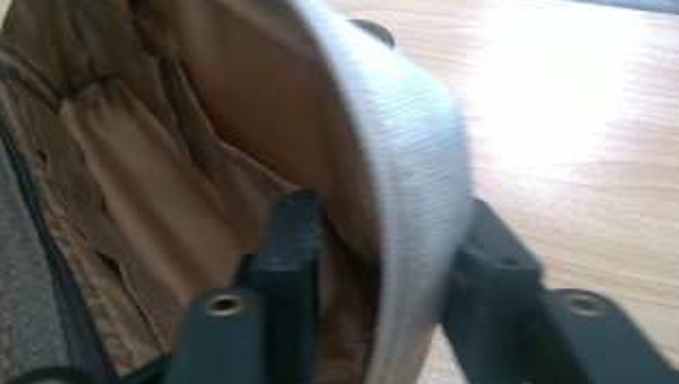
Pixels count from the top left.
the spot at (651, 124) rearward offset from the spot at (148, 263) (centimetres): 5.0
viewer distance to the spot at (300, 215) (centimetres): 9.3
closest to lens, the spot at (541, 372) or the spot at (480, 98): spot at (541, 372)
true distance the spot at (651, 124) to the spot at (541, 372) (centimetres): 19.7
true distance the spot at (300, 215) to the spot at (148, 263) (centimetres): 9.8
